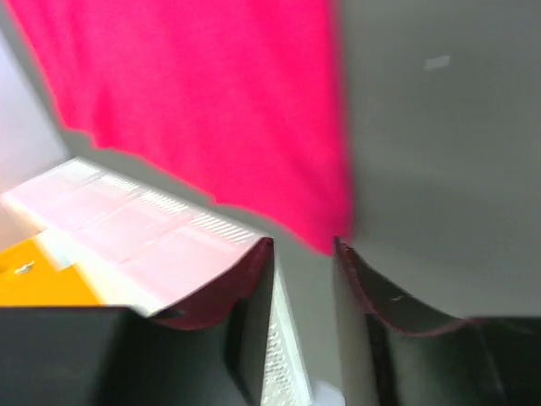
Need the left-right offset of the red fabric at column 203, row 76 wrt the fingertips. 5.9 cm left
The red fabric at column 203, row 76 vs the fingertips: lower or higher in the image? higher
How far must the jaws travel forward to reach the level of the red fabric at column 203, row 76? 11.2 cm
